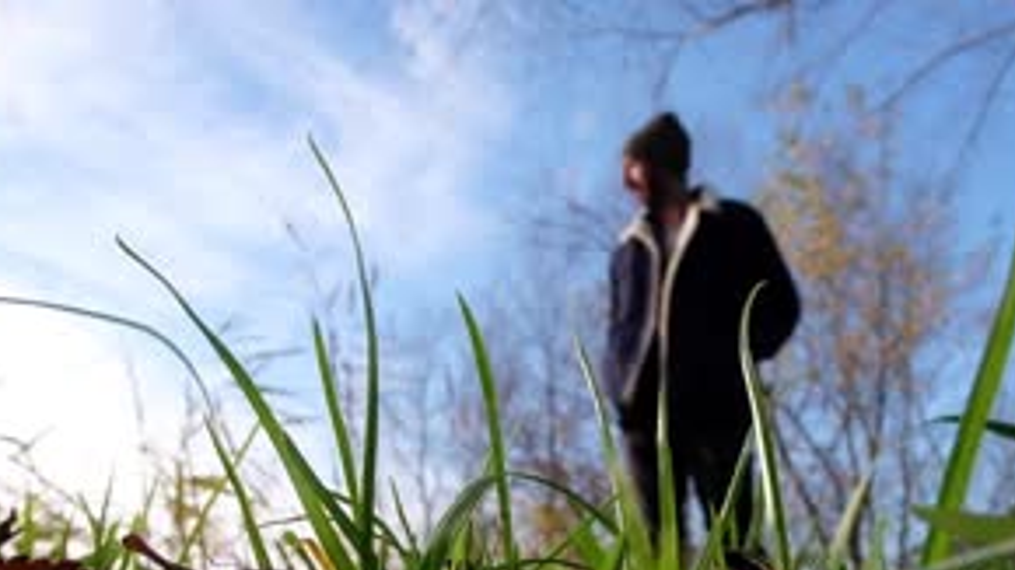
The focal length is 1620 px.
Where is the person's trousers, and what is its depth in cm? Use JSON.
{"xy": [698, 477], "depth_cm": 488.5}
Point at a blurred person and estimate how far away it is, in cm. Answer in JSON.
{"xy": [691, 333], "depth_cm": 481.3}
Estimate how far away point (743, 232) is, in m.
4.808
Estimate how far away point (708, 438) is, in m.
5.013
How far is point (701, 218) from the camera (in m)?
4.800
